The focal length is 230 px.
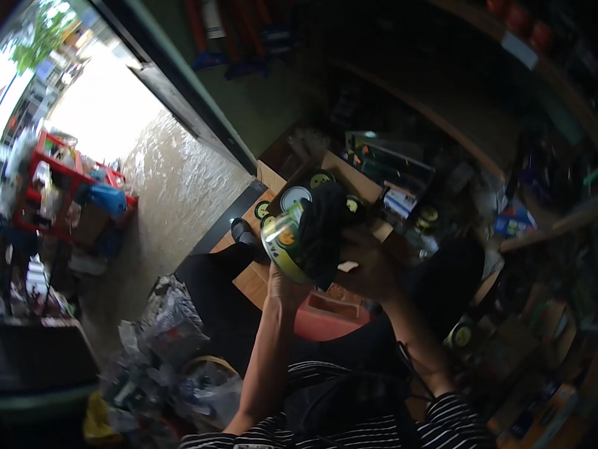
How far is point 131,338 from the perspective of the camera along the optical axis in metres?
0.81

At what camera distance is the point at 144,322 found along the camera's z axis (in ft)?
3.29

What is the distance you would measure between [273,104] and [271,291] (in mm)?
718

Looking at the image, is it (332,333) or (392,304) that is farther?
(332,333)

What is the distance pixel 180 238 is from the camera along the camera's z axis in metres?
1.25

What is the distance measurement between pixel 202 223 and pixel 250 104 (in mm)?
758

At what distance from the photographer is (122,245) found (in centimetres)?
124.1

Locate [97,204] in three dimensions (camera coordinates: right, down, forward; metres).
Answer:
(-1.272, -0.139, 1.032)

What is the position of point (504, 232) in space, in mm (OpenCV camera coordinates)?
(836, 24, 656)

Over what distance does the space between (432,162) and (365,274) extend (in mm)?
722

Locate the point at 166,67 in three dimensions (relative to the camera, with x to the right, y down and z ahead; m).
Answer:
(-0.382, -0.458, 0.465)

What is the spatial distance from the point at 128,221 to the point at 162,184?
0.37 meters

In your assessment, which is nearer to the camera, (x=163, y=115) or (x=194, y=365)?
(x=194, y=365)

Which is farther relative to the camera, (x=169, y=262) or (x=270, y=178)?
(x=169, y=262)

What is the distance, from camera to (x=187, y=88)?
55.0 centimetres

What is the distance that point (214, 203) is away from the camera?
4.188 ft

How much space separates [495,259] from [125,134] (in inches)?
112.43

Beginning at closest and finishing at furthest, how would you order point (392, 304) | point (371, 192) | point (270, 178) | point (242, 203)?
1. point (392, 304)
2. point (371, 192)
3. point (270, 178)
4. point (242, 203)

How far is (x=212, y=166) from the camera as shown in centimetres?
134.0

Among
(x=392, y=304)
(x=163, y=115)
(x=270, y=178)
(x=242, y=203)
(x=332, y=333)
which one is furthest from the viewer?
(x=163, y=115)

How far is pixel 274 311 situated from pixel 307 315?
0.24 m

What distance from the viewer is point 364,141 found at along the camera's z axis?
0.74 metres

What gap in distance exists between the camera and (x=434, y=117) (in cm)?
51.4
